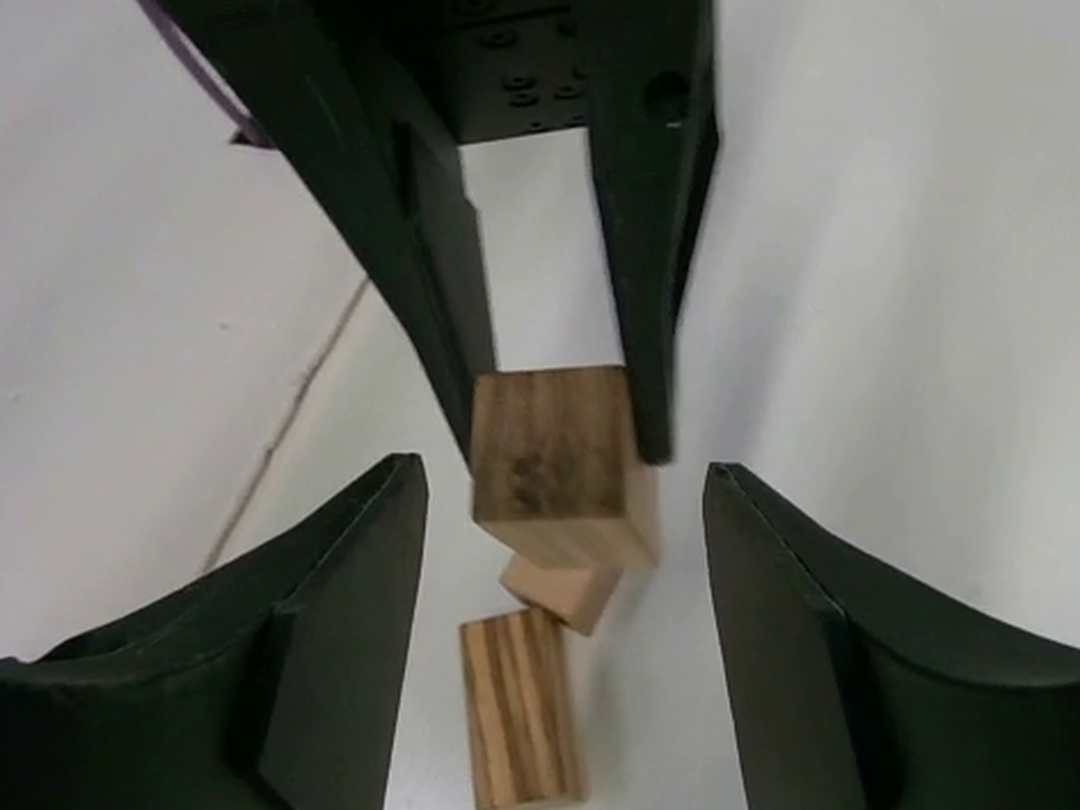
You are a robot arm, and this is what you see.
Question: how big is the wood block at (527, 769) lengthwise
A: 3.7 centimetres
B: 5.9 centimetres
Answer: B

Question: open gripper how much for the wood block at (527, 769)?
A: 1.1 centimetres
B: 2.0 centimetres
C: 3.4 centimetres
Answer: C

